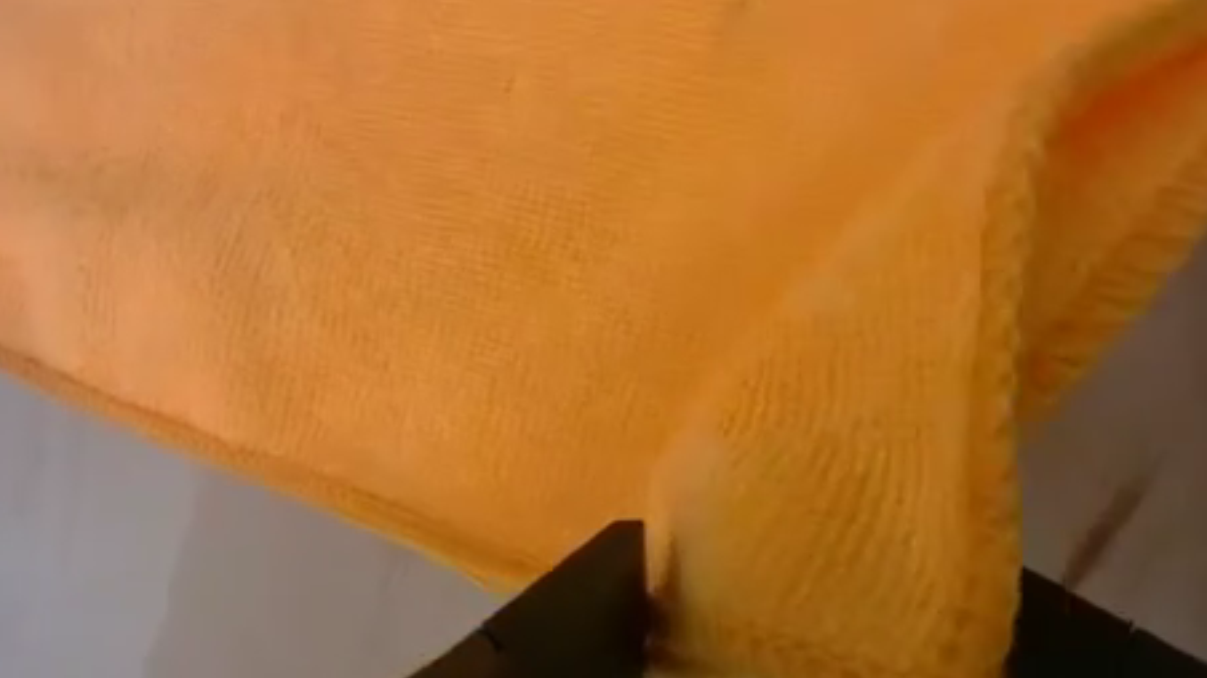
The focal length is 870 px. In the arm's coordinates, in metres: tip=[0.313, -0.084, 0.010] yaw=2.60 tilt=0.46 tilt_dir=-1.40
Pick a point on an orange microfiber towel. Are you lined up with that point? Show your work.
Orange microfiber towel: pixel (548, 233)
Going straight down, the gripper lands at: (768, 571)
Gap right in the image ~ -0.038 m
Gap up in the image ~ 0.048 m
Image right, in the arm's axes = (cos(yaw), sin(yaw)) = (cos(2.60), sin(2.60)) = (-0.857, 0.516)
Image up, in the arm's axes = (-sin(yaw), cos(yaw)) = (-0.516, -0.857)
Move = gap right * image right + gap up * image up = -0.038 * (-0.857, 0.516) + 0.048 * (-0.516, -0.857) = (0.008, -0.061) m
Target = tip + move = (0.313, -0.084) + (0.008, -0.061) = (0.321, -0.145) m
Length of the move = sqrt(0.008**2 + (-0.061)**2) = 0.062 m
Lined up (within 0.02 m)? 0.062 >= 0.02, so no
